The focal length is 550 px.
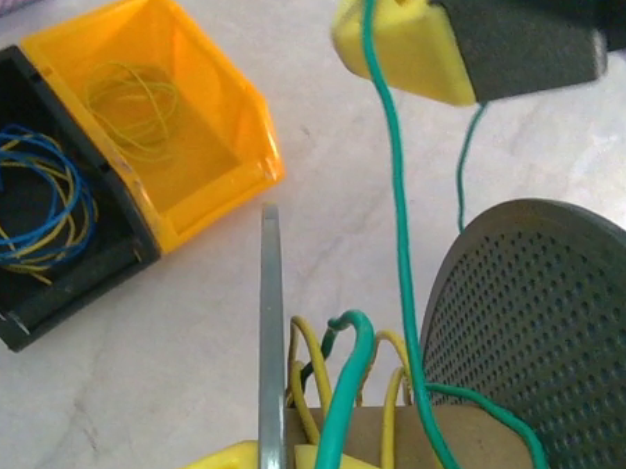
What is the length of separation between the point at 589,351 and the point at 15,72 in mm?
406

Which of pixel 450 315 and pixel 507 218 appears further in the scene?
pixel 450 315

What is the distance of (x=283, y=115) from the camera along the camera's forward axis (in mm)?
508

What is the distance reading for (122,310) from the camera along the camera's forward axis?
403 mm

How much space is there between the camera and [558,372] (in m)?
0.13

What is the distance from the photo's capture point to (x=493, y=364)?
163 millimetres

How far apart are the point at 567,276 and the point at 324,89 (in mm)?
429

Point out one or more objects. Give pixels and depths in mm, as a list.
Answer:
- yellow-green coil (138, 100): 470 mm

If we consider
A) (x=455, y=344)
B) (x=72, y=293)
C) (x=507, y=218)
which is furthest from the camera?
(x=72, y=293)

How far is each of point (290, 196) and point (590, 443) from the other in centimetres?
36.9

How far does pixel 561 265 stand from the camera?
13.3 cm

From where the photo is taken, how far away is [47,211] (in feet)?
1.37

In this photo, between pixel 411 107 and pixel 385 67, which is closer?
pixel 385 67

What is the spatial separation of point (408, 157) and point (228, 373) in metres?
0.26

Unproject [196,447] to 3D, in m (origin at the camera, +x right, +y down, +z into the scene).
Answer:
(-0.083, 0.151, 0.373)

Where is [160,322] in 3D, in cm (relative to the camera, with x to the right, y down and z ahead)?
(-11.6, 6.7, 40.5)

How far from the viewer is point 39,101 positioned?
38.1 cm

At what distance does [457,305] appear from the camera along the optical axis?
185 mm
